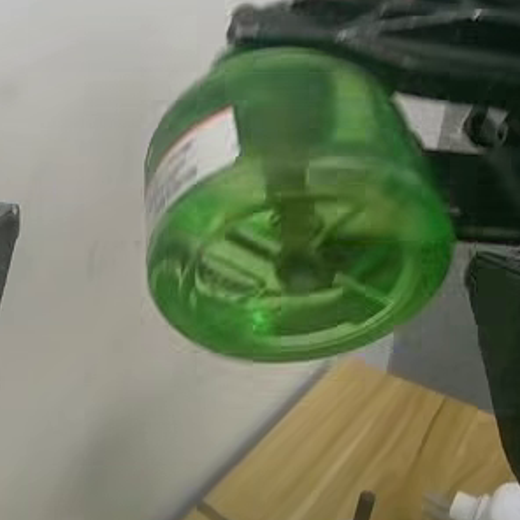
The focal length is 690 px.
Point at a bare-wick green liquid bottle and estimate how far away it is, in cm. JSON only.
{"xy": [299, 234], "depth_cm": 10.4}
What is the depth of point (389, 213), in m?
0.101
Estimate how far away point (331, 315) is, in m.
0.114
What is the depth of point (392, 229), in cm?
10.3
